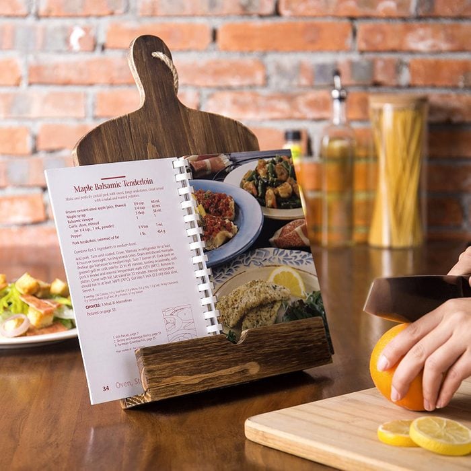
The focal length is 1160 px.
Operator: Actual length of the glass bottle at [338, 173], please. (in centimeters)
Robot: About 32.3 cm
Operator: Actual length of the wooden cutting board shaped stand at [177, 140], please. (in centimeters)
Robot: About 35.5 cm
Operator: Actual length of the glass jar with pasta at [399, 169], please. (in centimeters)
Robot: About 27.4 cm
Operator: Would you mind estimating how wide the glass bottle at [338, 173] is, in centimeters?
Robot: About 5.7 cm
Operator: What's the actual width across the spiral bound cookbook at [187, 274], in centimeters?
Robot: About 26.4 cm
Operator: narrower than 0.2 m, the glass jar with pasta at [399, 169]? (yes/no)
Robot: Yes
